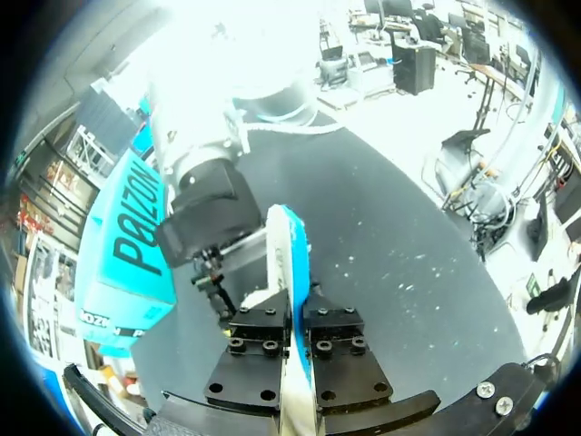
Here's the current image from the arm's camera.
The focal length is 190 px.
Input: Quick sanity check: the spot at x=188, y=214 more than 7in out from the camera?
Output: nope
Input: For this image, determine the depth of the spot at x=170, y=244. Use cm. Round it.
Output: 10cm
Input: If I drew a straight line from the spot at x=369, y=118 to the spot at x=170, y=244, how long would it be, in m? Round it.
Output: 1.65m
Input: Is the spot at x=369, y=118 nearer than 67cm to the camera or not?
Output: nope
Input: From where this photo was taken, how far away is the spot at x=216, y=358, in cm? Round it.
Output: 20cm
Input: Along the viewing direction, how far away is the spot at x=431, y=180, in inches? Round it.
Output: 31in
